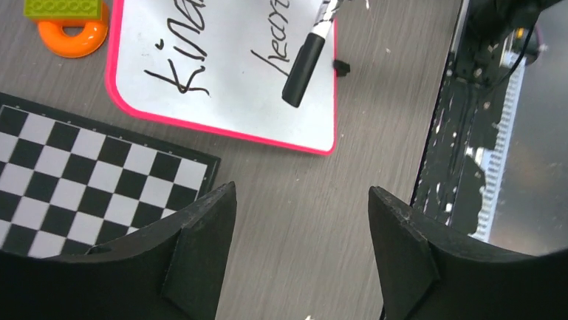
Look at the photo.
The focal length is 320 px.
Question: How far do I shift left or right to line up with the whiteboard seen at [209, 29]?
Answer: Roughly 8.8 centimetres to the left for the whiteboard seen at [209, 29].

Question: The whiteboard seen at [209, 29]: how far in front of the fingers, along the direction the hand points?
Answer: Roughly 19.6 centimetres.

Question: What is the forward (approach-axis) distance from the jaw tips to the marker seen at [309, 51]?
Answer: About 7.6 centimetres.

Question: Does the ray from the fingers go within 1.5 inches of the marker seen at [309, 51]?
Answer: Yes.

